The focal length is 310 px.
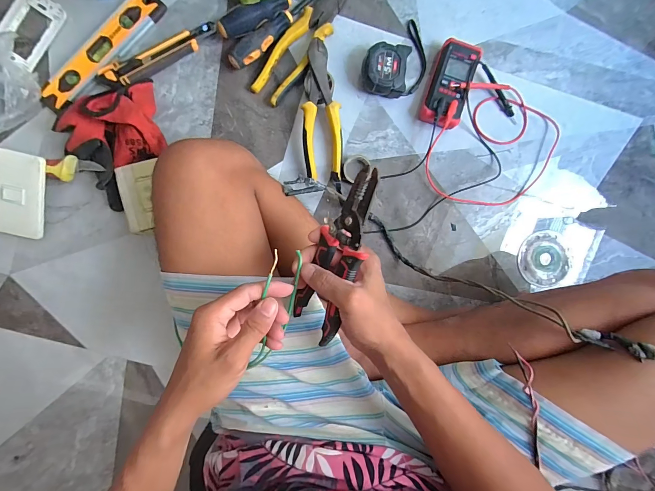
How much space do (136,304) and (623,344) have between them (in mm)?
630

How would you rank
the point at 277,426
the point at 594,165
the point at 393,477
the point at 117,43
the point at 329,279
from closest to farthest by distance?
the point at 329,279 < the point at 393,477 < the point at 277,426 < the point at 117,43 < the point at 594,165

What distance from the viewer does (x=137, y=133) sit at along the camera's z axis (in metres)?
0.426

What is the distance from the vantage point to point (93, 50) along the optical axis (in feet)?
1.470

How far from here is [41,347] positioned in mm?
477

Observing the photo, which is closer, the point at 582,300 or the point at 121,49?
the point at 582,300

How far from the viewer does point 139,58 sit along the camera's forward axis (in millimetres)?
444

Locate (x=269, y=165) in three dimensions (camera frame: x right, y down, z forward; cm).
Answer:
(-9.1, -12.5, 48.8)

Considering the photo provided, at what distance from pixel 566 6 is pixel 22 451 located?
1096 mm

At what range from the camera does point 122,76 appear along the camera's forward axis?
1.440ft

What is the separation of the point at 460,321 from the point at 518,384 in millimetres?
98

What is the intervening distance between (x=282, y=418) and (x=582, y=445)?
31.9 centimetres

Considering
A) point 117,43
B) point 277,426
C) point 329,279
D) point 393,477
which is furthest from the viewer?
point 117,43

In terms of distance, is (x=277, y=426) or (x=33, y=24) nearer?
(x=277, y=426)

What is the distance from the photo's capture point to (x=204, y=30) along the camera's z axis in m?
0.464

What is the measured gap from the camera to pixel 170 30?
1.533 feet

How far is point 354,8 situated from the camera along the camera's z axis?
47.5cm

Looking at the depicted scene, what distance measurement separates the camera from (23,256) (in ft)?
1.550

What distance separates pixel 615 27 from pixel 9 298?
3.381ft

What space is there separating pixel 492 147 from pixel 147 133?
51.9cm

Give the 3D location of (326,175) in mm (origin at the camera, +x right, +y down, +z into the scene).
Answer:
(-1, -110, 487)

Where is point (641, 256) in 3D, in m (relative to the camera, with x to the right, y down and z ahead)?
(0.522, 0.018, 0.518)

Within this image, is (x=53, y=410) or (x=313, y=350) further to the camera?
(x=53, y=410)
